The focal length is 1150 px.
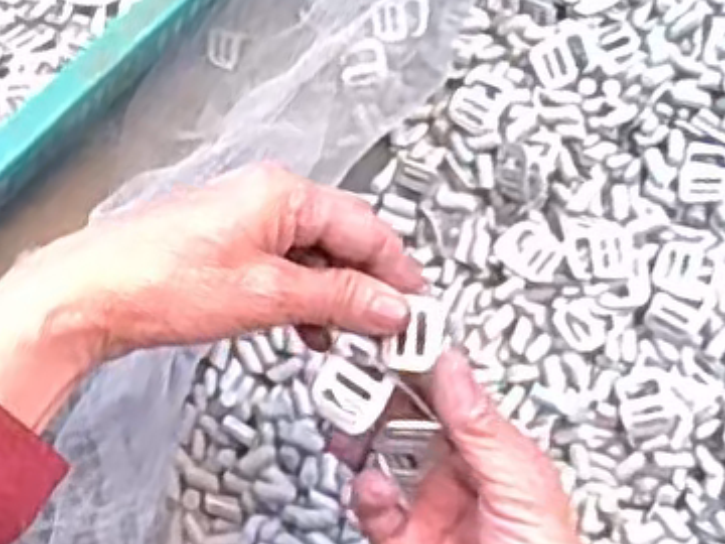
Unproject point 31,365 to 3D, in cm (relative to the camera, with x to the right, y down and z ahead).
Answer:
(-10.1, 2.9, 34.4)

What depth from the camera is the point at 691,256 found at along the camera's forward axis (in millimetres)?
608

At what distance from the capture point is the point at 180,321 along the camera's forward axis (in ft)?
1.181

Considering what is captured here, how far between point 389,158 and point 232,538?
225 millimetres

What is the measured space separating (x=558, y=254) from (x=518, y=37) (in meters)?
0.122

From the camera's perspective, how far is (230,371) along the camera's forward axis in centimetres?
60.5

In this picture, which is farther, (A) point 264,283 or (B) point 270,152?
(B) point 270,152

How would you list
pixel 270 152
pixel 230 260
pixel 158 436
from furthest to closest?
pixel 270 152 → pixel 158 436 → pixel 230 260

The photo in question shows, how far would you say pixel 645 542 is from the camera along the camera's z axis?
24.17 inches

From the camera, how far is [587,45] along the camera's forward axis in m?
0.625

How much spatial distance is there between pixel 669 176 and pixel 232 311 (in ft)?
1.067

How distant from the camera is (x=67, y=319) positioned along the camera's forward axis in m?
0.344

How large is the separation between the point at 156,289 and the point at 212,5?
0.321 m

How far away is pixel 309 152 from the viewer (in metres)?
0.580

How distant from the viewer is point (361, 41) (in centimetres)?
66.2

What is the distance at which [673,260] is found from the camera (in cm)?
61.0

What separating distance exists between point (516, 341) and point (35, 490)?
32.8 centimetres

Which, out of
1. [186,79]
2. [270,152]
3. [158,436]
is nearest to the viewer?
[158,436]

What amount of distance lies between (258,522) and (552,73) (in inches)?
11.11

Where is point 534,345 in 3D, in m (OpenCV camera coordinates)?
(0.090, 0.038, 0.617)

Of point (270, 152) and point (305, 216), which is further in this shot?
point (270, 152)

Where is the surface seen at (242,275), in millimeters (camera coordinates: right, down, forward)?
(-38, 1, 365)

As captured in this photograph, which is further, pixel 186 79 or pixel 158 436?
pixel 186 79
